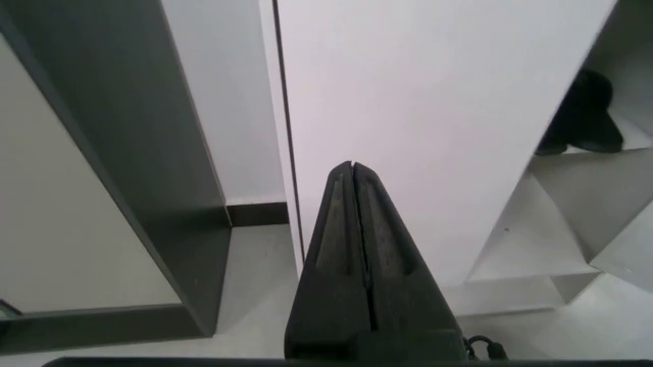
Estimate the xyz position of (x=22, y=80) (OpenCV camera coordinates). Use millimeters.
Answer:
(-254, -93, 279)

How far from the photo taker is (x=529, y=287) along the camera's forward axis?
695 mm

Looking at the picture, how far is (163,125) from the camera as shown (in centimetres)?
50.1

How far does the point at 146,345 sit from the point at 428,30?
2.371ft

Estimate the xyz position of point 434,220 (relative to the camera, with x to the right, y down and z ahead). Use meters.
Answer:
(0.146, 0.041, 0.443)

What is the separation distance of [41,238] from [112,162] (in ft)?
0.521

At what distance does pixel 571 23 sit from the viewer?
27.4cm

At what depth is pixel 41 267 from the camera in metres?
0.460

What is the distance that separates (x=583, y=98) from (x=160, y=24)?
0.668 metres

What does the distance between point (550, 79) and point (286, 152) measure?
0.862ft

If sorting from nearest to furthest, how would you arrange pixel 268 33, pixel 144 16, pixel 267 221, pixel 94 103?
pixel 268 33 → pixel 94 103 → pixel 144 16 → pixel 267 221

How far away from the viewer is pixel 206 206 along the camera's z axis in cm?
67.2

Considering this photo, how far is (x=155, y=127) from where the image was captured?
47.4cm

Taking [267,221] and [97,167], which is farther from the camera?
[267,221]

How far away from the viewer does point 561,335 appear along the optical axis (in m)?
0.667

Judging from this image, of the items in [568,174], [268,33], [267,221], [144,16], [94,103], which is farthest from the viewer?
[267,221]

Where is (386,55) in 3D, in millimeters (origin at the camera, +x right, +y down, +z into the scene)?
(52, -114, 283)

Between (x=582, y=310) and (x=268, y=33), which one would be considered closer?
(x=268, y=33)

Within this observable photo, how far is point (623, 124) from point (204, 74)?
2.263ft

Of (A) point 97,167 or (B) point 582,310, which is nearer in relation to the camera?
(A) point 97,167

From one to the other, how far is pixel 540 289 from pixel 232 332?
64.6cm

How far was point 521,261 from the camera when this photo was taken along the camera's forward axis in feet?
1.994

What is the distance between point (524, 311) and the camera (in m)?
0.693
